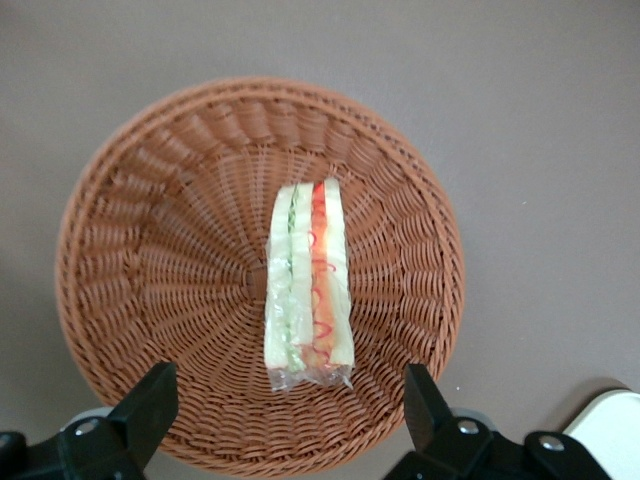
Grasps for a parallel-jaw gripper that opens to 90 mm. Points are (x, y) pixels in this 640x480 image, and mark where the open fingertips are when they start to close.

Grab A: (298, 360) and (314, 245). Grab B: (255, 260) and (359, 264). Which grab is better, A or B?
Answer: B

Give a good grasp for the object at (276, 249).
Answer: [[253, 287], [362, 280]]

